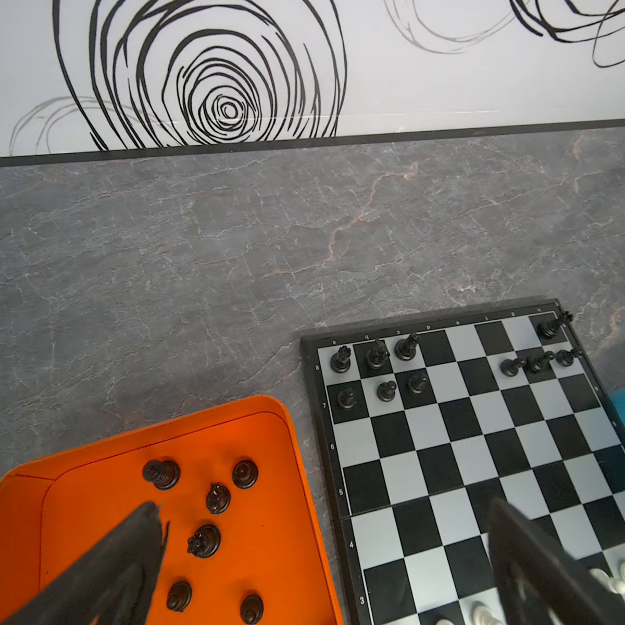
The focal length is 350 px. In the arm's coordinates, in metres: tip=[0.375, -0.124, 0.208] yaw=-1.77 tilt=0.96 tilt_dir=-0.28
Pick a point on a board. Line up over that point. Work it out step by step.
Board: pixel (526, 439)
Where the gripper would land: (291, 520)
Error right in the picture ≈ 0.201 m
Error up in the picture ≈ 0.057 m
Picture right, in the arm's axes = (cos(yaw), sin(yaw)) = (cos(-1.77), sin(-1.77)) = (-0.198, -0.980)
Picture up, in the arm's axes = (-sin(yaw), cos(yaw)) = (0.980, -0.198)
Move = error right × picture right + error up × picture up = 0.201 × (-0.198, -0.980) + 0.057 × (0.980, -0.198) = (0.016, -0.208) m
New position = tip + move = (0.375, -0.124) + (0.016, -0.208) = (0.391, -0.332) m
Length of the move = √(0.016² + (-0.208)²) = 0.209 m
Lined up to begin with (within 0.02 m)? 0.209 ≥ 0.02, so no
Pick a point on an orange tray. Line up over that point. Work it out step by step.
Orange tray: pixel (67, 496)
Where the gripper would land: (291, 520)
Error right in the picture ≈ -0.164 m
Error up in the picture ≈ 0.016 m
Picture right, in the arm's axes = (cos(yaw), sin(yaw)) = (cos(-1.77), sin(-1.77)) = (-0.198, -0.980)
Picture up, in the arm's axes = (-sin(yaw), cos(yaw)) = (0.980, -0.198)
Move = error right × picture right + error up × picture up = -0.164 × (-0.198, -0.980) + 0.016 × (0.980, -0.198) = (0.048, 0.158) m
New position = tip + move = (0.375, -0.124) + (0.048, 0.158) = (0.423, 0.034) m
Length of the move = √(0.048² + 0.158²) = 0.165 m
Lined up to begin with (within 0.02 m)? 0.165 ≥ 0.02, so no
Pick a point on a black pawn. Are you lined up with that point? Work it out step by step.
Black pawn: pixel (342, 359)
Where the gripper would land: (291, 520)
Error right in the picture ≈ 0.037 m
Error up in the picture ≈ 0.111 m
Picture right, in the arm's axes = (cos(yaw), sin(yaw)) = (cos(-1.77), sin(-1.77)) = (-0.198, -0.980)
Picture up, in the arm's axes = (-sin(yaw), cos(yaw)) = (0.980, -0.198)
Move = error right × picture right + error up × picture up = 0.037 × (-0.198, -0.980) + 0.111 × (0.980, -0.198) = (0.101, -0.058) m
New position = tip + move = (0.375, -0.124) + (0.101, -0.058) = (0.476, -0.182) m
Length of the move = √(0.101² + (-0.058)²) = 0.116 m
Lined up (within 0.02 m)? 0.116 ≥ 0.02, so no
